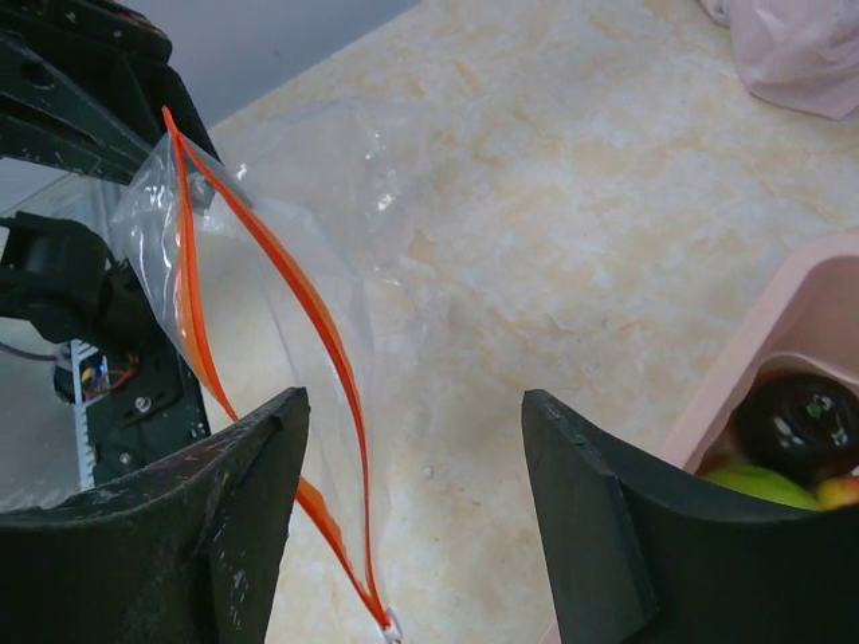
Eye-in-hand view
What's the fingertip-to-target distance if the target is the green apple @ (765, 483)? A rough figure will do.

The green apple @ (765, 483) is 23 cm away.

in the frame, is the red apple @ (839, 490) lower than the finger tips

Yes.

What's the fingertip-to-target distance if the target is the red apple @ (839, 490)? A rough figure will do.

The red apple @ (839, 490) is 27 cm away.

